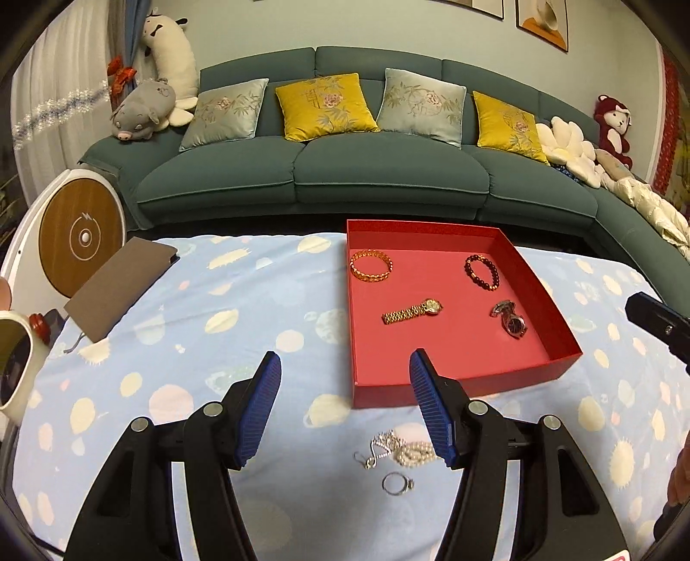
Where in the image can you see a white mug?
(17, 367)

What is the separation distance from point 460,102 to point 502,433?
1.441 m

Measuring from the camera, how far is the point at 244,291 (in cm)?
31.3

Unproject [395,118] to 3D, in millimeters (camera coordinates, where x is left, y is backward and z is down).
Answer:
(-226, -1039, -793)

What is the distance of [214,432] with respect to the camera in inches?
2.51

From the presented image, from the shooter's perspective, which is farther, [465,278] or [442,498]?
[465,278]

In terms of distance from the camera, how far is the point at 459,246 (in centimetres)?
38.0

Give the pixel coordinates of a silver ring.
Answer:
[397, 483]

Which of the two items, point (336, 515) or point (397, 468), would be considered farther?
point (397, 468)

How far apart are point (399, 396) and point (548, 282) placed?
335 mm

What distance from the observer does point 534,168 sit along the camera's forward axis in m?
0.868

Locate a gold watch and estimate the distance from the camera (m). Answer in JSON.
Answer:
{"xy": [413, 311], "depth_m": 0.292}

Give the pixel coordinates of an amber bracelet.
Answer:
(371, 266)

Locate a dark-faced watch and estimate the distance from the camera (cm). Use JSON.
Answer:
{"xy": [510, 319], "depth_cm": 26.9}

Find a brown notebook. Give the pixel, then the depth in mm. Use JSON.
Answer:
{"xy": [121, 285], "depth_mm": 301}

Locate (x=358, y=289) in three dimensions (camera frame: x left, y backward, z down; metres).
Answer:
(-0.015, -0.323, -0.001)

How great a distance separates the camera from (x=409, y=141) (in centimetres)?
94.7

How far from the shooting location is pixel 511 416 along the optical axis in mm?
199

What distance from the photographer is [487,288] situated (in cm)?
32.7

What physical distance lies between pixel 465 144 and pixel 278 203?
95.8 centimetres

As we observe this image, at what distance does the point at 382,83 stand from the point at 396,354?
140.1cm

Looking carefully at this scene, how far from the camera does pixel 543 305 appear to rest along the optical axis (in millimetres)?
260

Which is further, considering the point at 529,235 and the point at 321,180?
the point at 529,235
